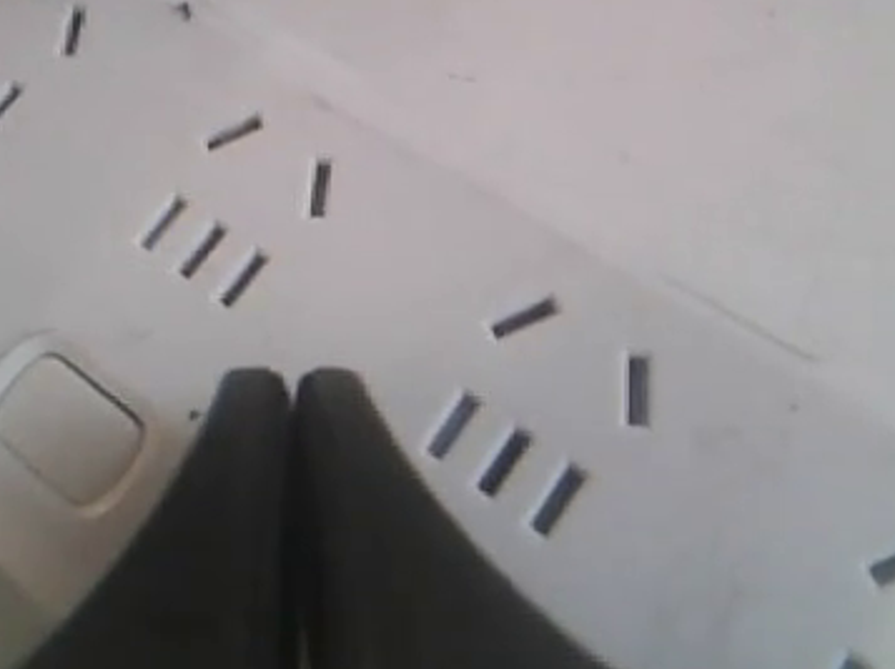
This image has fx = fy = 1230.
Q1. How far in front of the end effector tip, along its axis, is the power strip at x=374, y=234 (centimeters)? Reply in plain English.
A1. Along the tool axis, the power strip at x=374, y=234 sits beyond the tool tip by 1.3 cm.

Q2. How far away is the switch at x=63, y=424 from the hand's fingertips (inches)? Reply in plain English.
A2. Measured from the fingertips, the switch at x=63, y=424 is 0.8 in away.

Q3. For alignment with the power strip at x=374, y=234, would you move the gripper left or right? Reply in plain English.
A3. The power strip at x=374, y=234 lies to the gripper's right.

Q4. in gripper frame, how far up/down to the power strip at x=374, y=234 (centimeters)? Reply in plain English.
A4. For the arm to point straight at the power strip at x=374, y=234, its up/down shift in the gripper frame is 2.1 cm up.

